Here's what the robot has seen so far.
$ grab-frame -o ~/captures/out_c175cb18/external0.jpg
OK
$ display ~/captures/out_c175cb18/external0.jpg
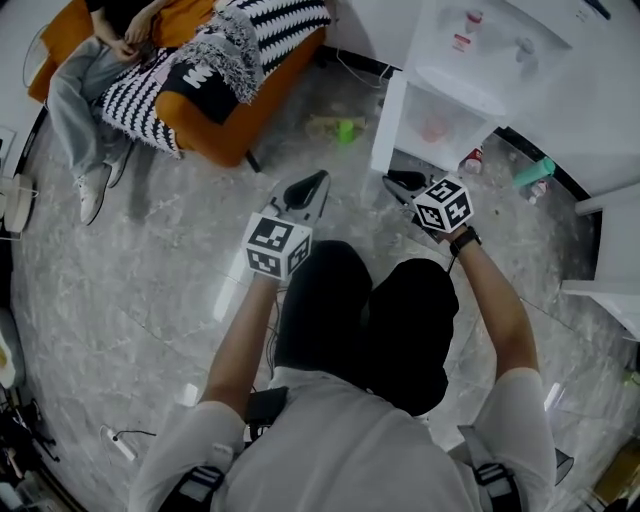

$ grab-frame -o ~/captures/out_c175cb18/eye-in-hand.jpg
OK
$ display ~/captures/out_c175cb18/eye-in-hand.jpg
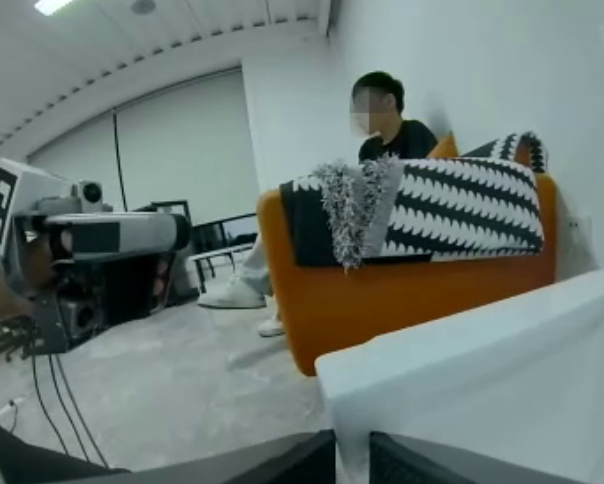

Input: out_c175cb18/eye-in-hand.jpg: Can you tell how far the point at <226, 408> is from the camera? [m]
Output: 0.70
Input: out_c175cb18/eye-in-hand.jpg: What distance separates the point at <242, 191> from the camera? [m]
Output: 3.08
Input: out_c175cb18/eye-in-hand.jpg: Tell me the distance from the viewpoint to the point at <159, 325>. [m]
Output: 1.93
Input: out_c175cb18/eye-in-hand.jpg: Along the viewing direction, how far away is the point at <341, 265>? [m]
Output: 0.47
